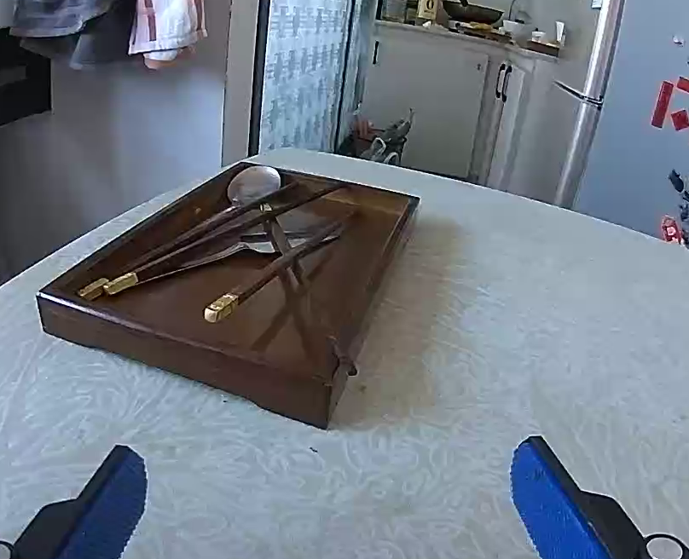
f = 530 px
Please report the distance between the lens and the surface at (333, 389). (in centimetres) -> Approx. 23.8 centimetres.
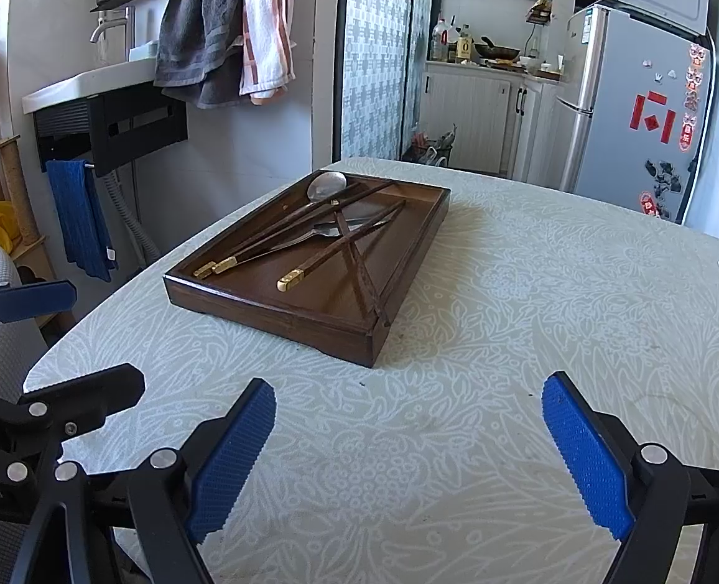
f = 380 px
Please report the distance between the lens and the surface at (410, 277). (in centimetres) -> Approx. 31.4 centimetres.
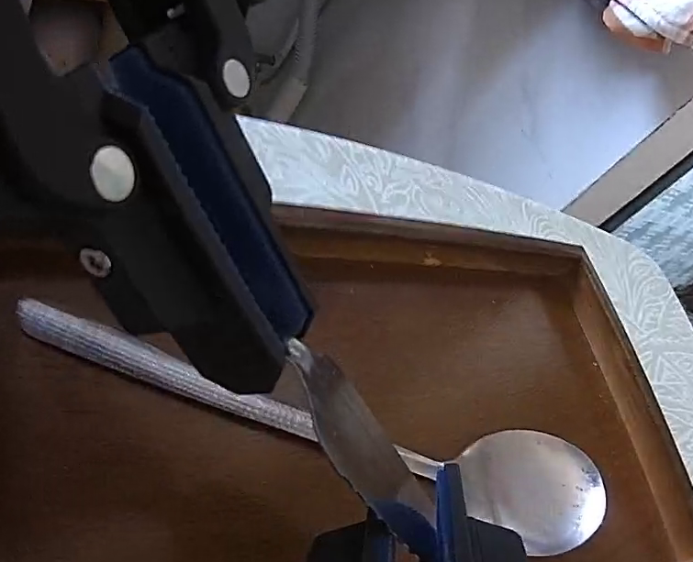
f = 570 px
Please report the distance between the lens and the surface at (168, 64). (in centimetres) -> Approx. 8.6 centimetres.
